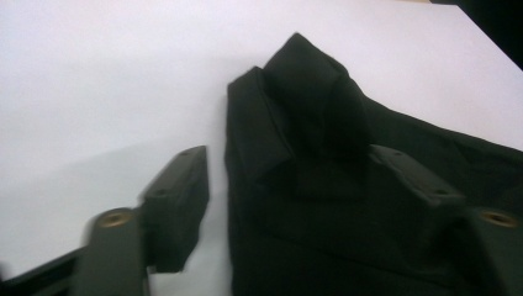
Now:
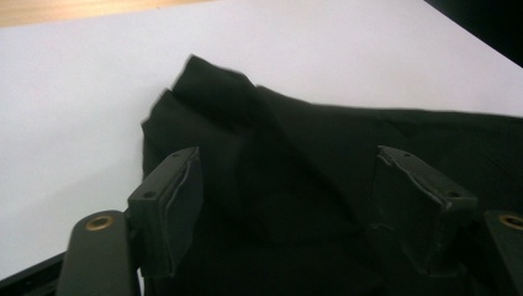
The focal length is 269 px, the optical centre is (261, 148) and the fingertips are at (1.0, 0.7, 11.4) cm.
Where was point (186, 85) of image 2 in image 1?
[279, 65]
